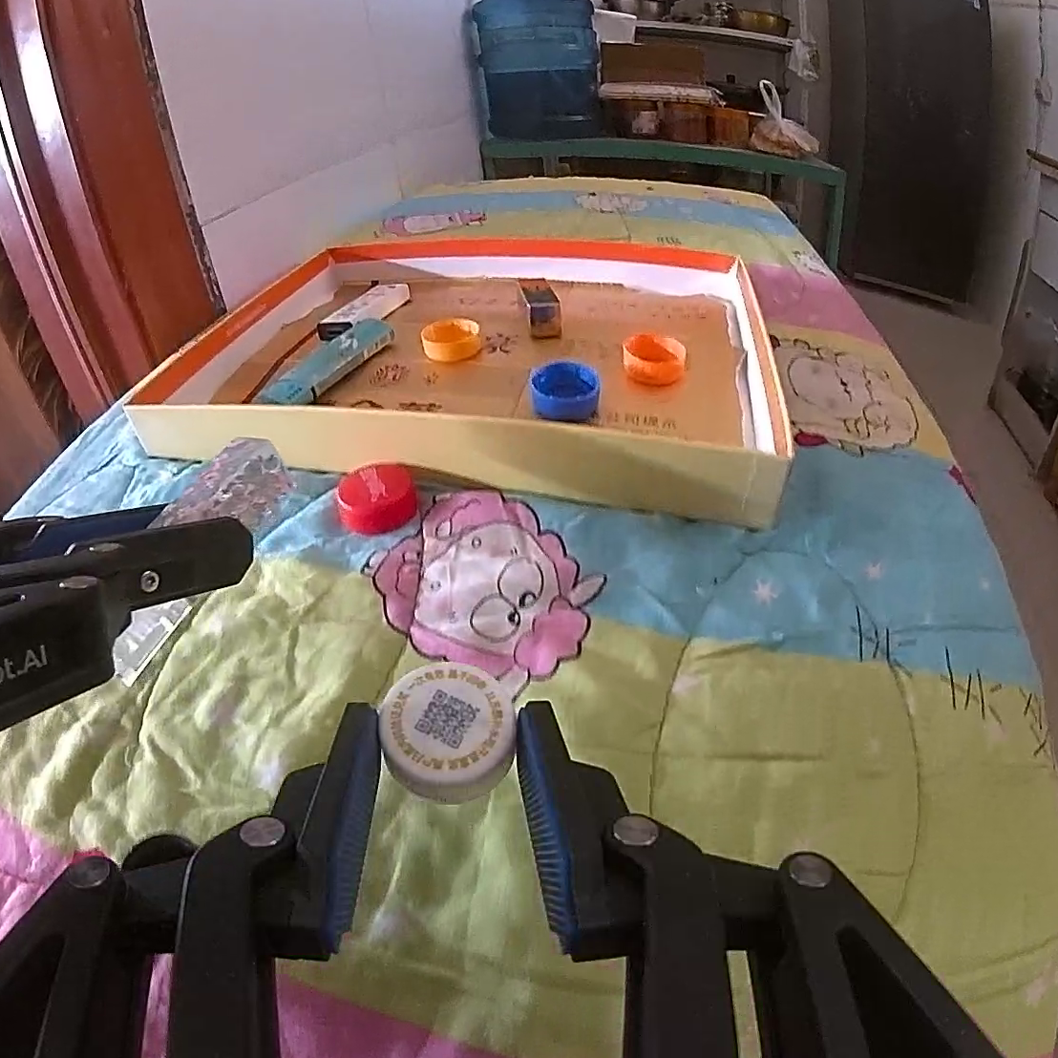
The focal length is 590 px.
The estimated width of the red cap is 30 millimeters.
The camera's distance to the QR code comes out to 121 millimeters.
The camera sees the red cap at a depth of 211 millimeters.
